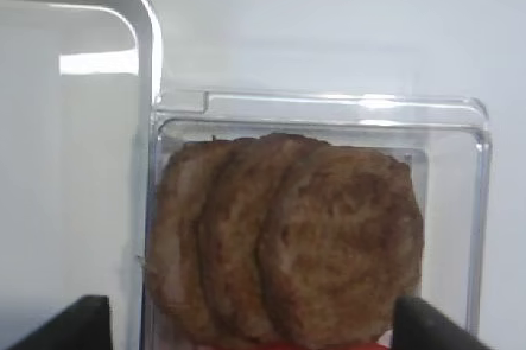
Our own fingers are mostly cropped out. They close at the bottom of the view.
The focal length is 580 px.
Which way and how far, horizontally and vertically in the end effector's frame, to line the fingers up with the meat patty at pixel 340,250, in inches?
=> 1.4 right, then 1.1 down
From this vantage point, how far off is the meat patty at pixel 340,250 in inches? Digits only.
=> 9.2
